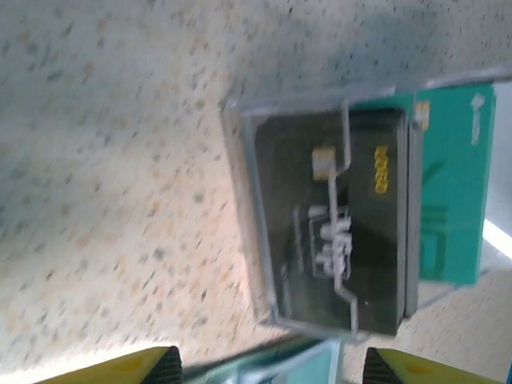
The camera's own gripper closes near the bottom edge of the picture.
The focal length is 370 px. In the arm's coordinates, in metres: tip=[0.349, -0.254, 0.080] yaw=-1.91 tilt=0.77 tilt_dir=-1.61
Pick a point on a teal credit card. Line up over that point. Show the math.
Teal credit card: at (455, 117)
Where the gripper would land: (152, 284)
Gap right in the image ≈ 0.107 m
Gap up in the image ≈ 0.062 m
Image right, in the arm's axes = (cos(yaw), sin(yaw)) = (cos(-1.91), sin(-1.91)) = (-0.333, -0.943)
Image up, in the arm's axes = (-sin(yaw), cos(yaw)) = (0.943, -0.333)
Move = gap right · image right + gap up · image up = 0.107 · (-0.333, -0.943) + 0.062 · (0.943, -0.333) = (0.023, -0.122) m
New position = tip + move = (0.349, -0.254) + (0.023, -0.122) = (0.372, -0.376) m
Distance to move = √(0.023² + (-0.122)²) = 0.124 m
Lined up already (within 0.02 m)? 0.124 ≥ 0.02, so no
